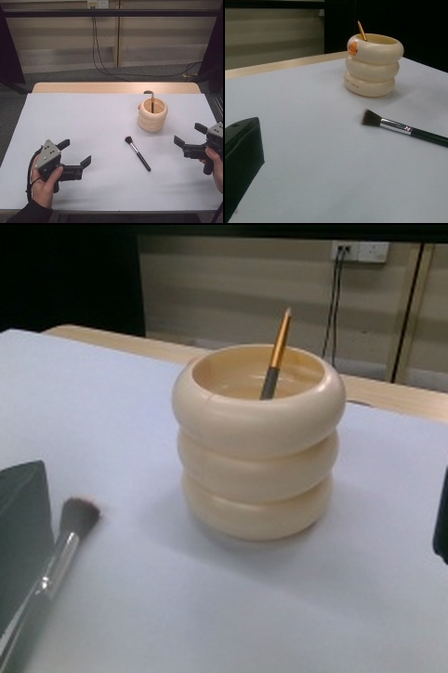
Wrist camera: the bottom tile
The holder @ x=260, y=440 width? 95 mm.
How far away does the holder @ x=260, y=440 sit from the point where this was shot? 209 mm.
